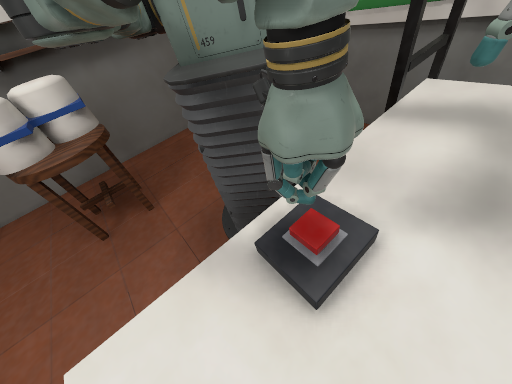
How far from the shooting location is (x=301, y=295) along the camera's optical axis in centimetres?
28.9

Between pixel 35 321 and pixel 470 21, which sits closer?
pixel 470 21

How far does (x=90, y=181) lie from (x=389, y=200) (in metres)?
2.634

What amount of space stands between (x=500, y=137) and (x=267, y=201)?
557mm

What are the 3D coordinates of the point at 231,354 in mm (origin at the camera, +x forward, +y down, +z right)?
(259, 205, -31)

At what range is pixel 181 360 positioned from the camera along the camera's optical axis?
26.6 centimetres

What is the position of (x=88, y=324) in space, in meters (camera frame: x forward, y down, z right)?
(1.084, 0.698, -0.883)

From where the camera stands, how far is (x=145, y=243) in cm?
139.3

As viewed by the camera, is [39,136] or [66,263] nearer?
[39,136]

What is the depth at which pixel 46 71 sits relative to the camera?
1.634m

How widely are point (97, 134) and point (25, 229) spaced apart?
4.441ft

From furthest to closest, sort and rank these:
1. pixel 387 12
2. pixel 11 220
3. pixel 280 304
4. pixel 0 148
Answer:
pixel 11 220 → pixel 387 12 → pixel 0 148 → pixel 280 304

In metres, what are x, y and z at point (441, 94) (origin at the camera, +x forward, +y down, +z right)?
(0.571, -0.271, 0.515)

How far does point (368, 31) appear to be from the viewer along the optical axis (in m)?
1.435

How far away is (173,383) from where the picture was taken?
25.1cm

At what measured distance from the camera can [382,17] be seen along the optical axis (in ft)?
4.278

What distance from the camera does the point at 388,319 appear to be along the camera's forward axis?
25.1 centimetres

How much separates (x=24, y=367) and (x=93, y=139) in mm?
1191

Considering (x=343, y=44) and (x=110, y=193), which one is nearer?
(x=343, y=44)

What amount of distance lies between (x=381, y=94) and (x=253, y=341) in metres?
1.916

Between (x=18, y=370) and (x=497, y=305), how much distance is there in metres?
1.779

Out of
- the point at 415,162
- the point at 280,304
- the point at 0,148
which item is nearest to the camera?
the point at 280,304

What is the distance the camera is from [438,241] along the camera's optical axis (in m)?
0.302
